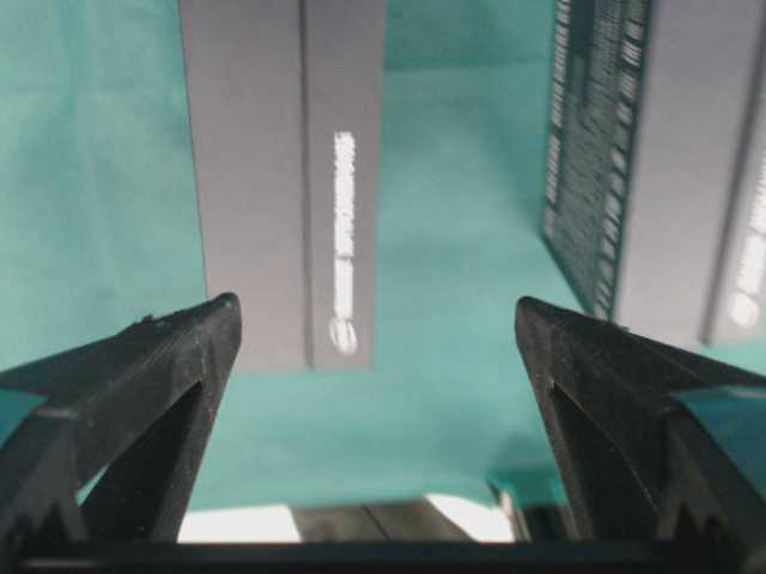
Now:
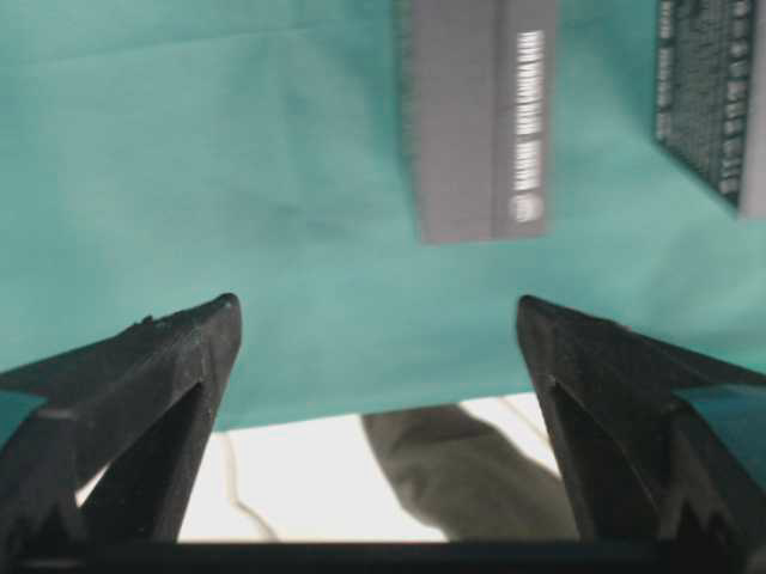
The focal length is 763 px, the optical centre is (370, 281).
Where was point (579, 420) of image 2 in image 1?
on the gripper
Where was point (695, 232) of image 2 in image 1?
hidden
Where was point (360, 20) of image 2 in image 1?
[187, 84]
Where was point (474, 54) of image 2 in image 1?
[273, 157]
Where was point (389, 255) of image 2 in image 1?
hidden
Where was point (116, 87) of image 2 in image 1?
out of view
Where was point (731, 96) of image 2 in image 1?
[609, 210]
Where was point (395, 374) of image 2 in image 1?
[247, 478]
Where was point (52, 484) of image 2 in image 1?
on the gripper
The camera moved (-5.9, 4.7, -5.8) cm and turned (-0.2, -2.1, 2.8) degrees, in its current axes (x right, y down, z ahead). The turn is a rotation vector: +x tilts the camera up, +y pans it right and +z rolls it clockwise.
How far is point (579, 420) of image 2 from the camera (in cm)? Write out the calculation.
Match in image 1: it moves with the camera, so can't triangulate
Depth ≈ 13.8 cm
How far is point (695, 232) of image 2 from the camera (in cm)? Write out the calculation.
Match in image 1: hidden, so can't triangulate
Depth ≈ 42.4 cm
